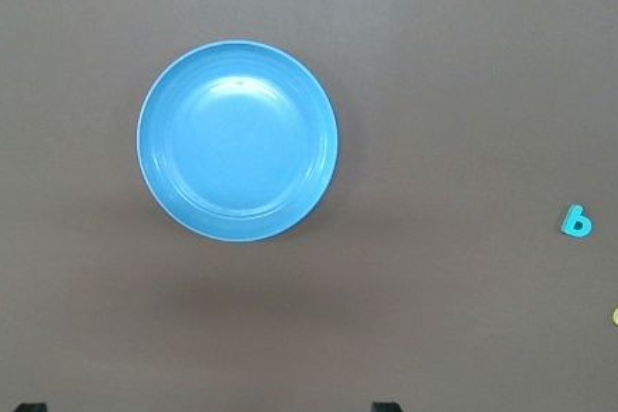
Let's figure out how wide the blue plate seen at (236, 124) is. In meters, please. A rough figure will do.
For the blue plate seen at (236, 124), the width is 0.20 meters.
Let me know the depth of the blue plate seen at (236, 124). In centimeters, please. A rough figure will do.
Measured from the camera, the blue plate seen at (236, 124) is 55 centimeters away.
